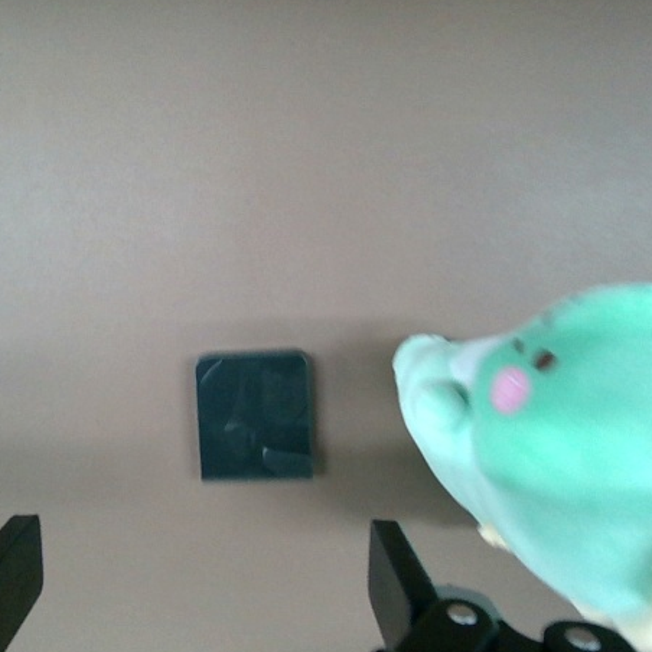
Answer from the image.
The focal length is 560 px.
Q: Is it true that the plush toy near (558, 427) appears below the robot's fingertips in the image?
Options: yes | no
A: no
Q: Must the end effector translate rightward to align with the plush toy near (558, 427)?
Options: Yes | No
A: Yes
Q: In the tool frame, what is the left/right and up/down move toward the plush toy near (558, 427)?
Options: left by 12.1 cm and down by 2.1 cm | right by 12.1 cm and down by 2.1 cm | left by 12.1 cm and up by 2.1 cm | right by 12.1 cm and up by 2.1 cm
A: right by 12.1 cm and up by 2.1 cm
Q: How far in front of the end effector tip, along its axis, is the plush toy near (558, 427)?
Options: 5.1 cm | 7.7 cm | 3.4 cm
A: 3.4 cm
